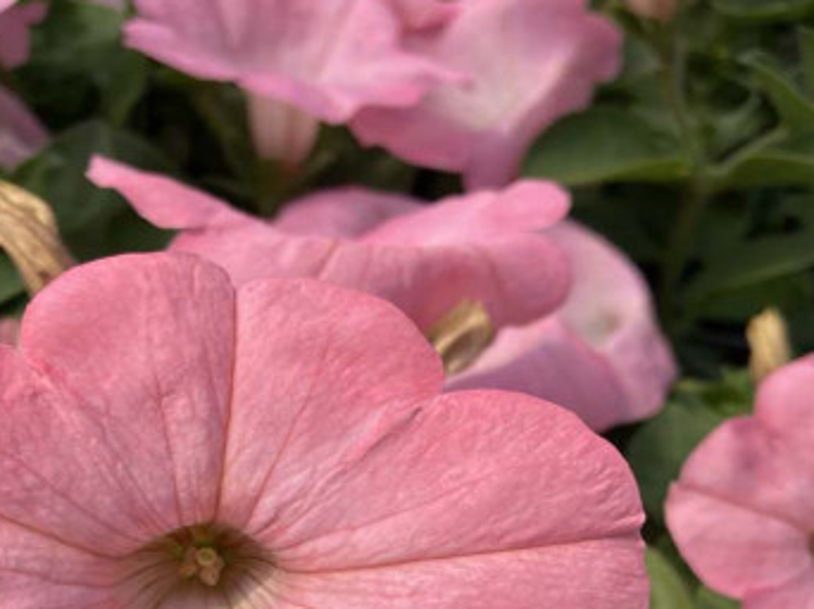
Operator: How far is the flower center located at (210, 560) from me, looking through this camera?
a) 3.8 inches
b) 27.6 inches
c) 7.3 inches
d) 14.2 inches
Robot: c
